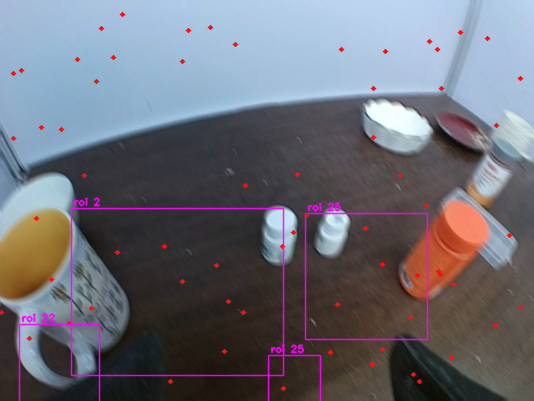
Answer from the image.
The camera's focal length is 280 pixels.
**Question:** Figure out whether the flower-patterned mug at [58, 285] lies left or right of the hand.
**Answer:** Left.

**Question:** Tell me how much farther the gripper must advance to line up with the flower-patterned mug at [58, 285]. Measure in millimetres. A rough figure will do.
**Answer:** 44 millimeters.

